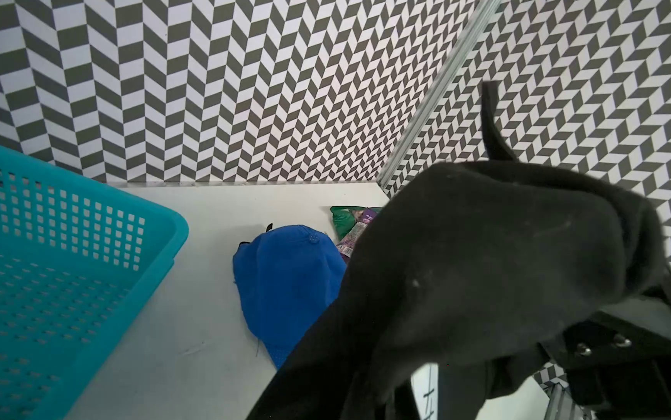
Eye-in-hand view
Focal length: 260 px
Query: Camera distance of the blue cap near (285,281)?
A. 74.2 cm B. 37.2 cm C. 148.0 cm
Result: B
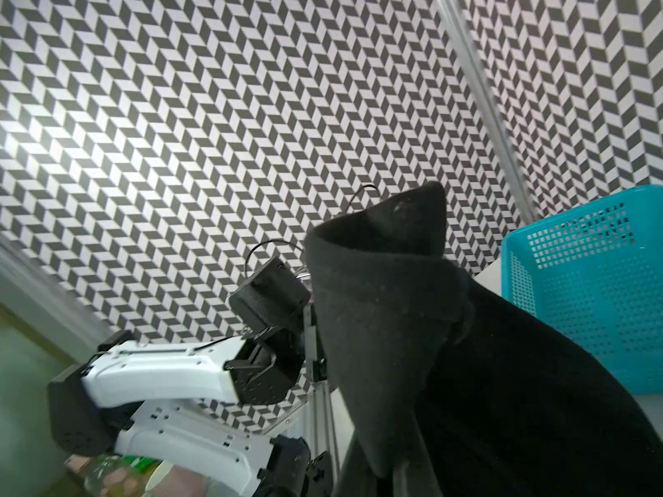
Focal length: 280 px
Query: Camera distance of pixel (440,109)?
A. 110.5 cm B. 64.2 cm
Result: B
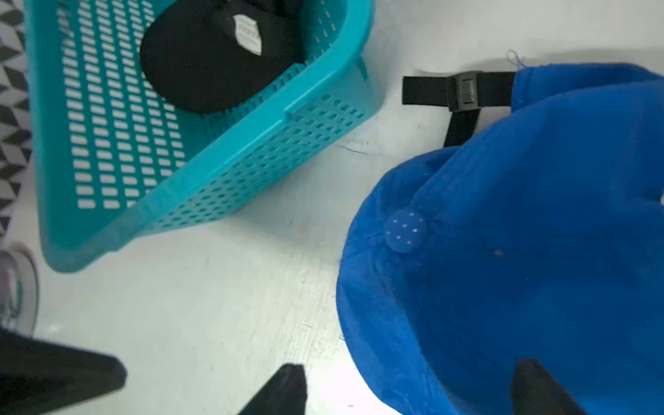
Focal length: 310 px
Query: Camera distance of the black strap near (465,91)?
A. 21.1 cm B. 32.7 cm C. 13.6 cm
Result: A
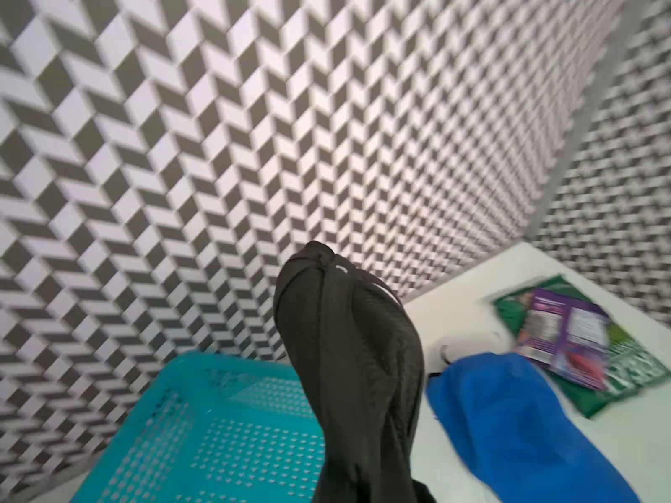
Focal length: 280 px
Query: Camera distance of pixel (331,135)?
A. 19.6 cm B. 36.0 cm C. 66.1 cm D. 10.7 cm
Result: B
